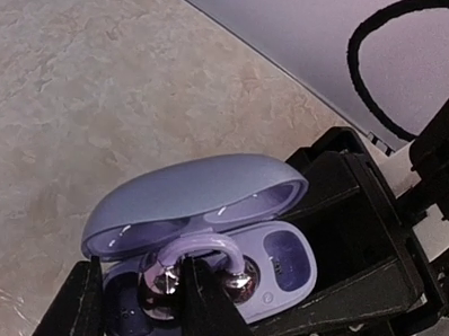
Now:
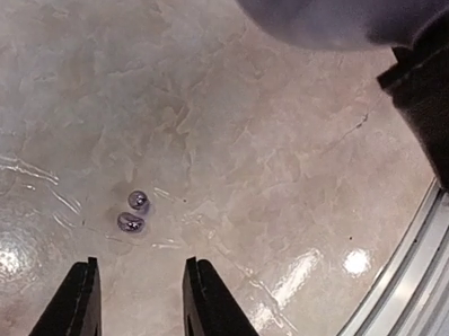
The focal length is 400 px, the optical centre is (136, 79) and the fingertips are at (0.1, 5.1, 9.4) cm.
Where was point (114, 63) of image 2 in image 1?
[75, 206]
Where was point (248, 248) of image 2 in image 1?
out of view
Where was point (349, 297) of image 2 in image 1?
out of view
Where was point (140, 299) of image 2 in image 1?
out of view
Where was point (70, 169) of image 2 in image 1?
[34, 295]
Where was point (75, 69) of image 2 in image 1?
[40, 209]
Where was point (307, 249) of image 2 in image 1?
out of view
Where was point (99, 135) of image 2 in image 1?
[60, 268]
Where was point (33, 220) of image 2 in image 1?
[1, 334]
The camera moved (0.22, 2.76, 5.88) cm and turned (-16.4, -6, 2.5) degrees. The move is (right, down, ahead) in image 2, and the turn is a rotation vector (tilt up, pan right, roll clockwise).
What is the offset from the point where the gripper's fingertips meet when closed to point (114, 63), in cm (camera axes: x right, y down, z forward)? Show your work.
Match in image 1: (75, 206)
Lens distortion: too large to triangulate
Depth by eye ≈ 33.5 cm
Right of the camera = (x − centre x) × depth ÷ focal length = (114 − 136) × 33.5 ÷ 400 = -1.8 cm
Down from the camera = (y − centre y) × depth ÷ focal length = (63 − 79) × 33.5 ÷ 400 = -1.3 cm
From the fingertips = (right, down, depth) − fingertips = (-1.8, -1.3, 33.5) − (0.1, 5.1, 9.4) = (-1.9, -6.4, 24.1) cm
Would closing now pinch that exact spot? no
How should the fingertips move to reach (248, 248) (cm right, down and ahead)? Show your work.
Match in image 1: out of view, so can't triangulate
Depth by eye ≈ 26.6 cm
Right of the camera ≈ 8.2 cm
Down from the camera ≈ 12.3 cm
From the fingertips = (right, down, depth) − fingertips = (8.2, 12.3, 26.6) − (0.1, 5.1, 9.4) = (8.1, 7.2, 17.2) cm
Would closing now pinch that exact spot? no
